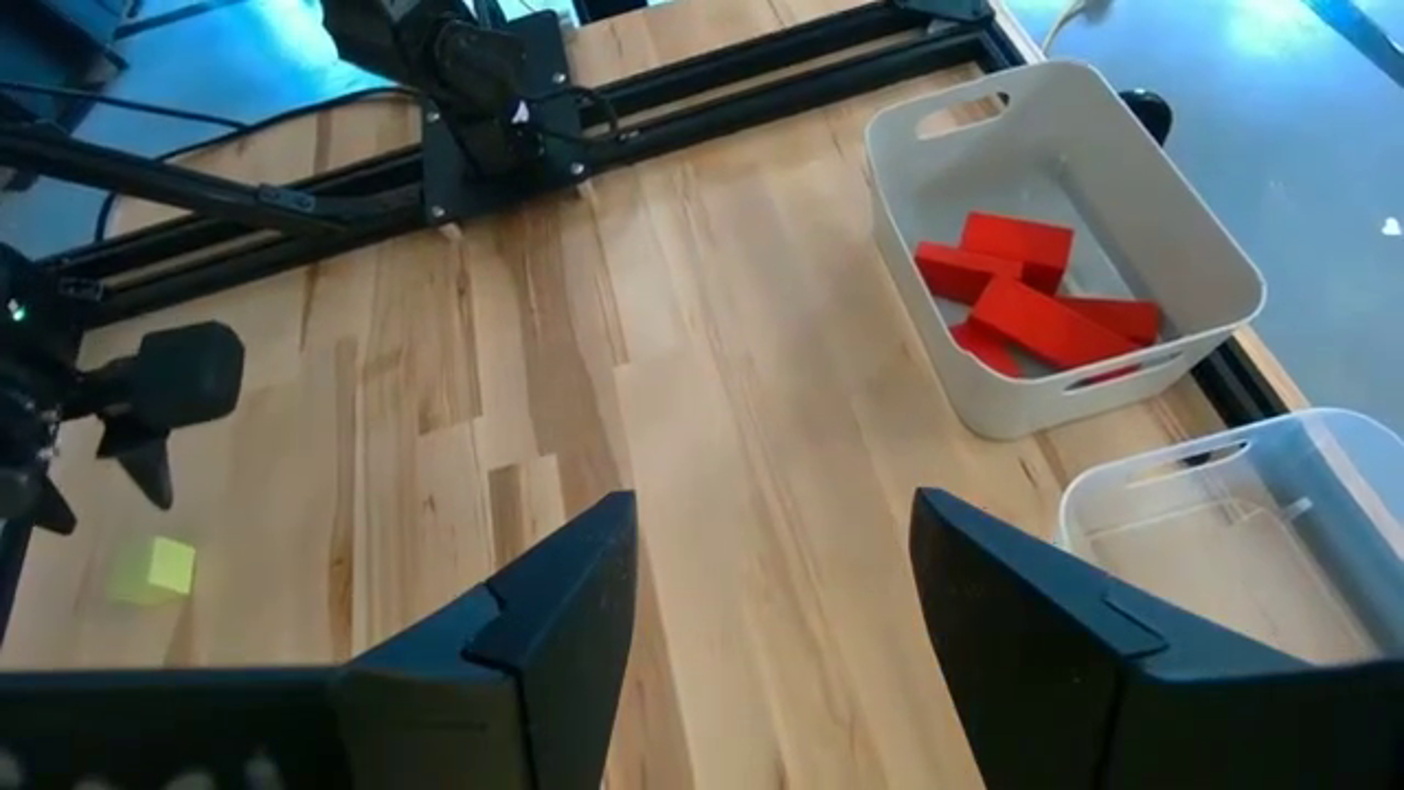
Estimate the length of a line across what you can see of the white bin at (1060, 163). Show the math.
True span ~ 20.5 cm
Edge pixels: (983, 80), (1135, 401)
Apparent span = sqrt((1135 - 983)**2 + (401 - 80)**2) = 355 px
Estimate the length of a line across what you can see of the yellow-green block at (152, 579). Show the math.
True span ~ 3.9 cm
Edge pixels: (152, 538), (152, 604)
Apparent span = 604 - 538 = 66 px
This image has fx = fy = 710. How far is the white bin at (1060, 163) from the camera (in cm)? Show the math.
Distance from the camera = focal length * true span / apparent span = 710 * 20.5 / 355 = 41.0 cm
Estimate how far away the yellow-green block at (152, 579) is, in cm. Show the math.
Distance from the camera = focal length * true span / apparent span = 710 * 3.9 / 66 = 42.0 cm
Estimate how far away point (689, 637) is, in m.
0.37
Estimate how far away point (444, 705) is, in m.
0.05
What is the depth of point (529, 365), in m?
0.47
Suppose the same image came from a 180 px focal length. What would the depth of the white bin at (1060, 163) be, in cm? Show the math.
Distance from the camera = focal length * true span / apparent span = 180 * 20.5 / 355 = 10.4 cm
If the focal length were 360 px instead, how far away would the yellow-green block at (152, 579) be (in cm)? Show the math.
Distance from the camera = focal length * true span / apparent span = 360 * 3.9 / 66 = 21.3 cm
